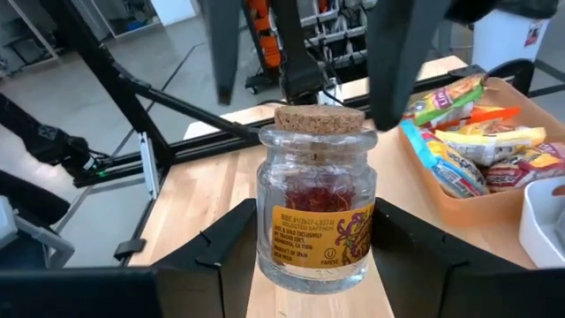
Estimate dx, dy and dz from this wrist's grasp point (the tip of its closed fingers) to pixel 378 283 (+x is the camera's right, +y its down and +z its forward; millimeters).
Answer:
(111, 138, 254)

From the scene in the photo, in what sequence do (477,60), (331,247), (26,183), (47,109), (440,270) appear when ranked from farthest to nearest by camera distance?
(47,109) → (477,60) → (26,183) → (331,247) → (440,270)

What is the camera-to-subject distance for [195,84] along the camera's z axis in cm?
345.0

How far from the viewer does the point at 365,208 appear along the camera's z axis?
0.089 metres

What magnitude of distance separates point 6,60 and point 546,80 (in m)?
7.239

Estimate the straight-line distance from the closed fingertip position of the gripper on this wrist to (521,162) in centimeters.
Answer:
34.6

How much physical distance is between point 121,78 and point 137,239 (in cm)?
31.8

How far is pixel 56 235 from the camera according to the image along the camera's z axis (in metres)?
1.146

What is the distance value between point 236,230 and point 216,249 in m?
0.011

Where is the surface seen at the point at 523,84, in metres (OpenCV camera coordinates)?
(0.483, -0.156, 0.569)

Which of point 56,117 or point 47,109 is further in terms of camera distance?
point 47,109

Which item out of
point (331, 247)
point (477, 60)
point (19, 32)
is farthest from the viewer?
point (19, 32)

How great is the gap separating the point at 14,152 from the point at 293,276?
15.666ft

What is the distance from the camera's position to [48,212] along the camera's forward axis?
1.229 metres

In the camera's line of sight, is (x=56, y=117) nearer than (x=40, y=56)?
Yes

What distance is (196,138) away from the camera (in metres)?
0.740

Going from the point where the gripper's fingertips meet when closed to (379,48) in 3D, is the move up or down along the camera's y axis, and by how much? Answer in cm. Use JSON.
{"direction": "up", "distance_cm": 6.4}

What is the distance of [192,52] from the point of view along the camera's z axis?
453.0 centimetres

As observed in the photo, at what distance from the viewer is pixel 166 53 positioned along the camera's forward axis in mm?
4905

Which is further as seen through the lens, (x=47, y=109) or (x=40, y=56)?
(x=40, y=56)

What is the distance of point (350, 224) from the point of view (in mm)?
86

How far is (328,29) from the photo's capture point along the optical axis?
6.905 ft

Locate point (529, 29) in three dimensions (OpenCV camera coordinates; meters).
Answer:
(1.462, -0.785, 1.681)

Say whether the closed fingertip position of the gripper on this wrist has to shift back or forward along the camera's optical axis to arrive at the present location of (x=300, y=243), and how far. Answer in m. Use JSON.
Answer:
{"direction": "back", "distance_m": 0.023}

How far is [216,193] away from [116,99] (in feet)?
0.928

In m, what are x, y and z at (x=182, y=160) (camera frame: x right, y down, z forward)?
(-0.251, -0.003, 0.707)

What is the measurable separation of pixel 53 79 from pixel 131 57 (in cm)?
168.3
